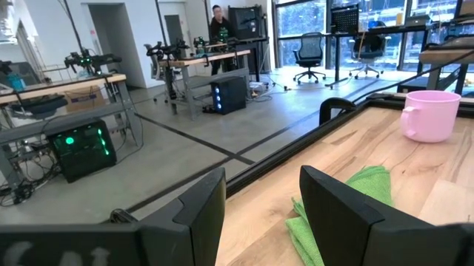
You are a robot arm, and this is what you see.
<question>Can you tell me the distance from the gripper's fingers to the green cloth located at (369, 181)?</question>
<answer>I'd put it at 27.7 cm.</answer>
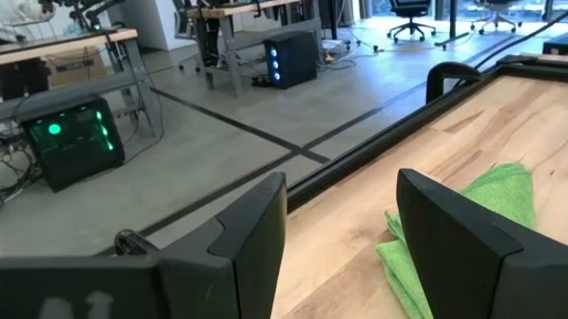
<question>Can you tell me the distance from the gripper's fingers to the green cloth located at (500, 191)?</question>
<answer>I'd put it at 27.2 cm.</answer>
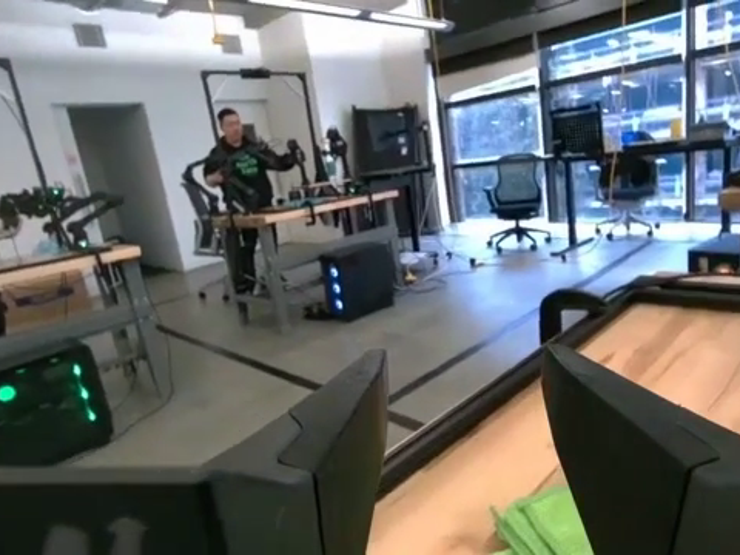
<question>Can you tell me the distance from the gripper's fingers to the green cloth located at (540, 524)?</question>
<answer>I'd put it at 26.4 cm.</answer>
